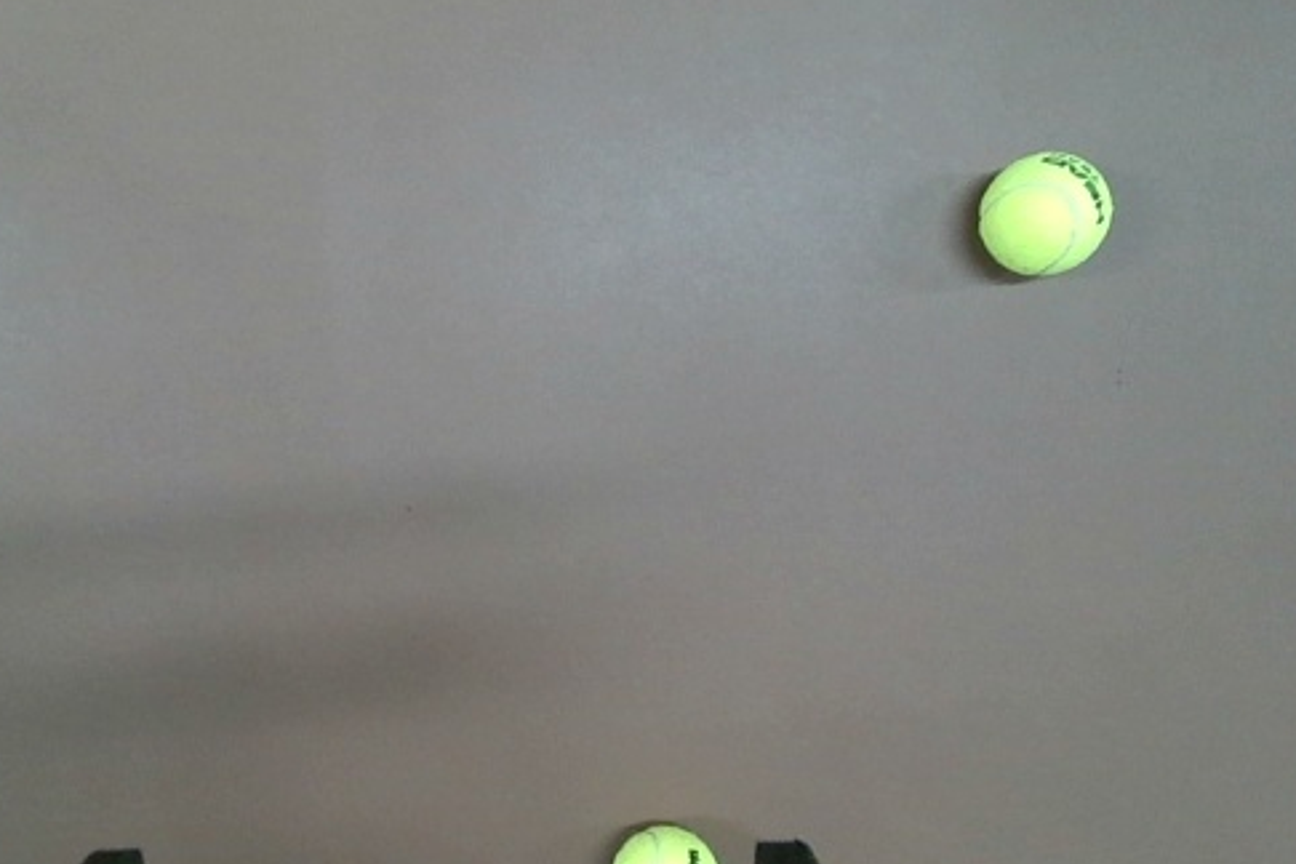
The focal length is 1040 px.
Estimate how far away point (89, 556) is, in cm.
66.1
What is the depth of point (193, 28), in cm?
60.7
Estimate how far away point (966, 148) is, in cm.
60.3
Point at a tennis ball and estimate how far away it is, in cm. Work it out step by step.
Location: (1044, 214)
Edge pixels: (1046, 153), (1046, 273)
Size in pixels = 273 - 153 = 120 px
Real size ~ 6.4 cm
Depth = focal length * real size / size in pixels = 1040 * 6.4 / 120 = 55.5 cm
